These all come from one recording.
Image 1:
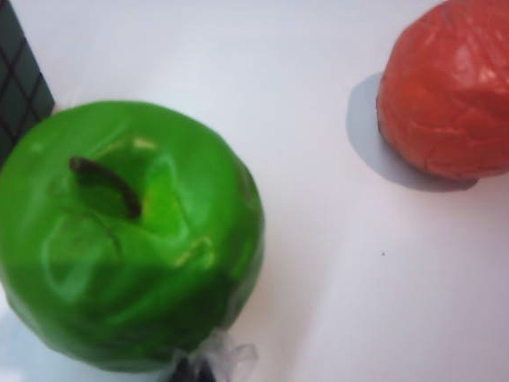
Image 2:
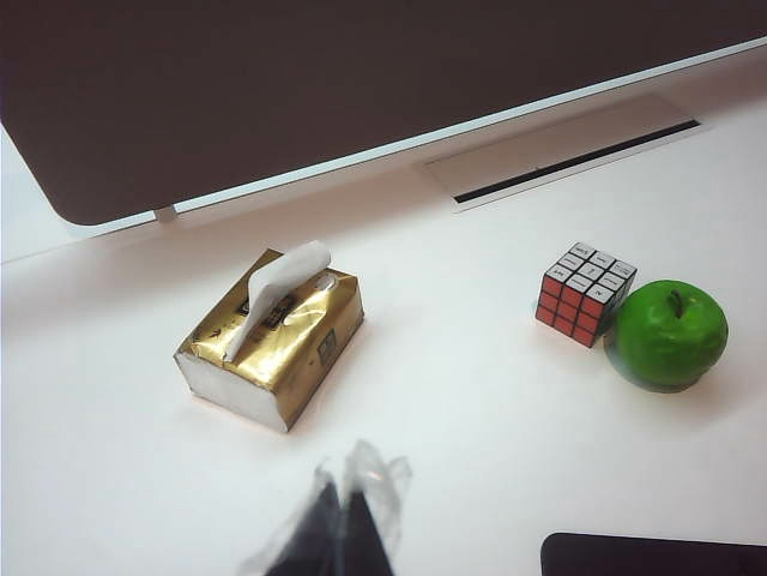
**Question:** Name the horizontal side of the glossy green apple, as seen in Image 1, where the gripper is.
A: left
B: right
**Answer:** B

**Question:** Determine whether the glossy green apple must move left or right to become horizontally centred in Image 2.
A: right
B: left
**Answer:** B

